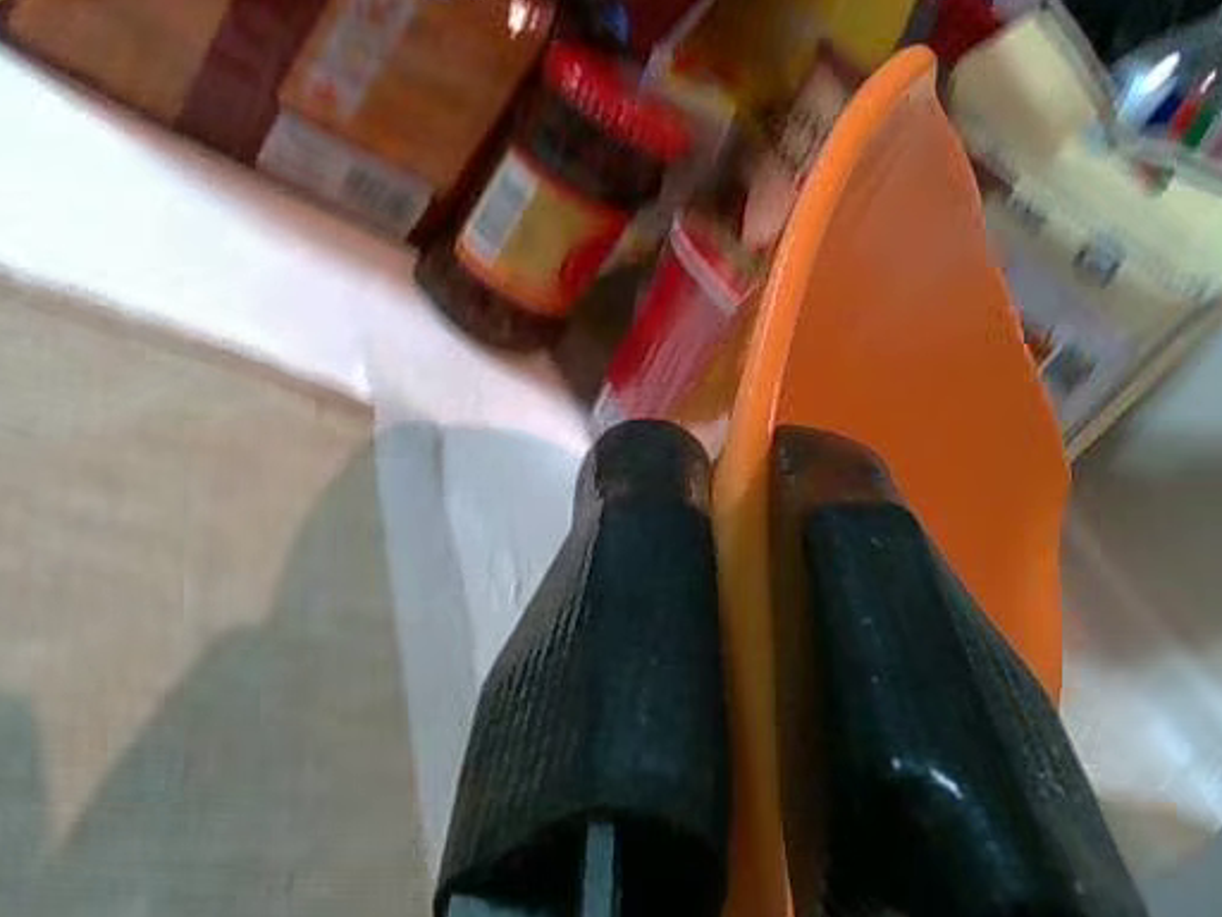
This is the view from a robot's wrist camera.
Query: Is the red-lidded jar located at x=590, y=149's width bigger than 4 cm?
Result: yes
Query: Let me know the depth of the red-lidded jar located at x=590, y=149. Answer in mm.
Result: 345 mm
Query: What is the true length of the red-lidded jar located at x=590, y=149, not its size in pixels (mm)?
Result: 114 mm
